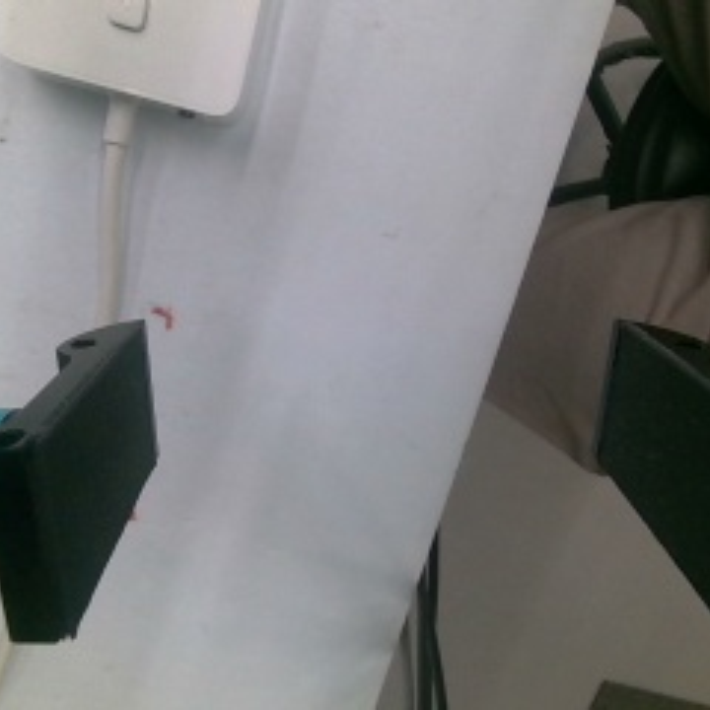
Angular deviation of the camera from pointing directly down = 16 deg
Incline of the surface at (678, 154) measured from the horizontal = 39 deg
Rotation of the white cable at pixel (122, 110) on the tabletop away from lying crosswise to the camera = 79 deg
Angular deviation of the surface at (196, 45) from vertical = 88 deg
